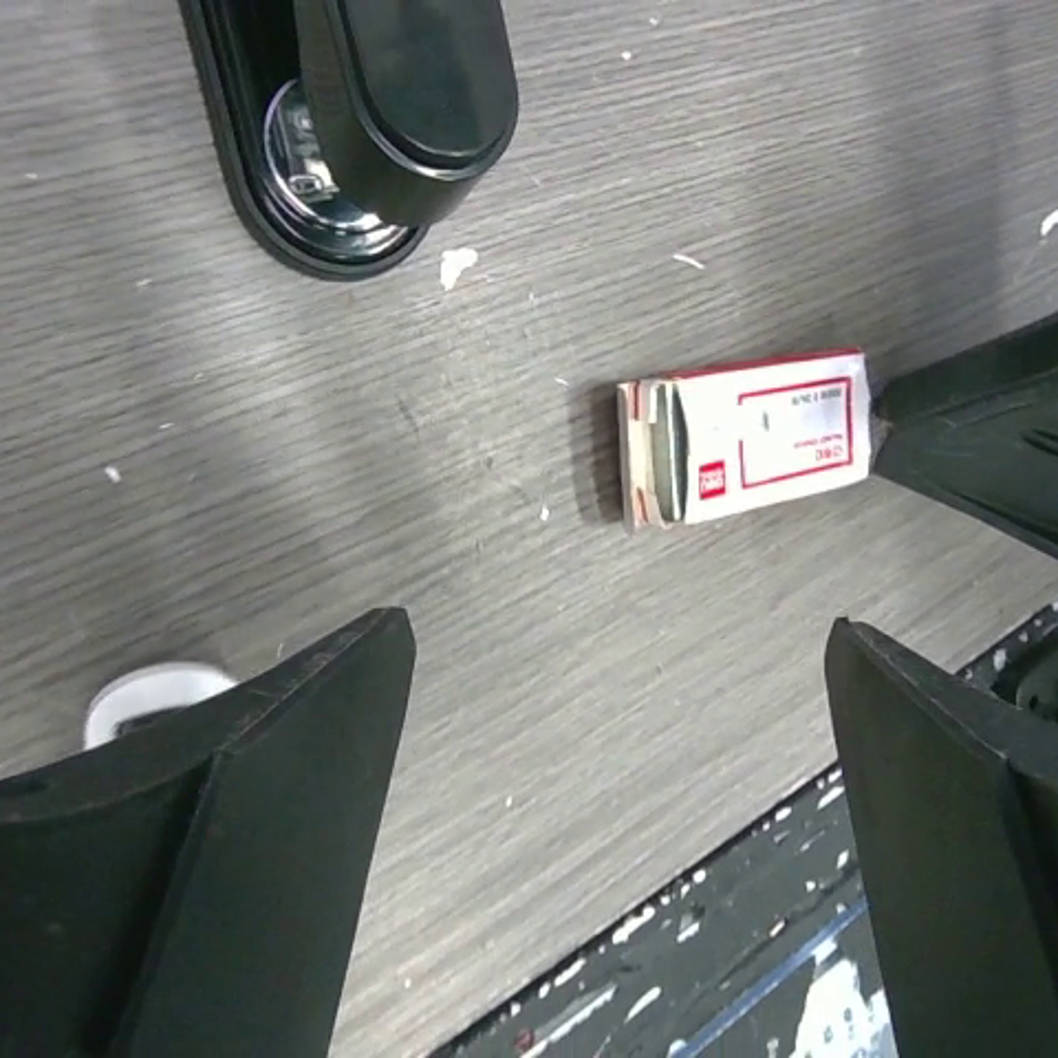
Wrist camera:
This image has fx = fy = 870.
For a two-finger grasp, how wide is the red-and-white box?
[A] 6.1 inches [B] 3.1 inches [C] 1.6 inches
[C]
